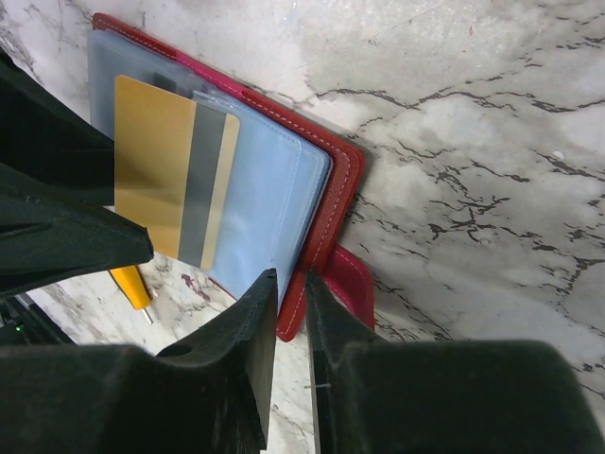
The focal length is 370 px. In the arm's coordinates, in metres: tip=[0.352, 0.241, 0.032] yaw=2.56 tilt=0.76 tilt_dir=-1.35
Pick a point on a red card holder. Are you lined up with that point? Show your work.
Red card holder: at (347, 158)
Going straight down, the gripper lands at: (298, 273)
Offset right in the image ≈ 0.020 m
Offset up in the image ≈ 0.048 m
Image right, in the arm's axes = (cos(yaw), sin(yaw)) = (cos(2.56), sin(2.56)) = (-0.836, 0.549)
Image up, in the arm's axes = (-sin(yaw), cos(yaw)) = (-0.549, -0.836)
Move = offset right × image right + offset up × image up = 0.020 × (-0.836, 0.549) + 0.048 × (-0.549, -0.836) = (-0.043, -0.029) m
Goal = tip + move = (0.352, 0.241) + (-0.043, -0.029) = (0.309, 0.212) m
Distance to move = √((-0.043)² + (-0.029)²) = 0.052 m
Lined up (within 0.02 m)? 0.052 ≥ 0.02, so no
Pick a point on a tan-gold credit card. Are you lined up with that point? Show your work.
Tan-gold credit card: at (175, 142)
Going straight down, the gripper lands at: (298, 273)
Offset right in the image ≈ -0.055 m
Offset up in the image ≈ 0.051 m
Image right, in the arm's axes = (cos(yaw), sin(yaw)) = (cos(2.56), sin(2.56)) = (-0.836, 0.549)
Image up, in the arm's axes = (-sin(yaw), cos(yaw)) = (-0.549, -0.836)
Move = offset right × image right + offset up × image up = -0.055 × (-0.836, 0.549) + 0.051 × (-0.549, -0.836) = (0.018, -0.073) m
Goal = tip + move = (0.352, 0.241) + (0.018, -0.073) = (0.370, 0.168) m
Distance to move = √(0.018² + (-0.073)²) = 0.075 m
Lined up (within 0.02 m)? 0.075 ≥ 0.02, so no
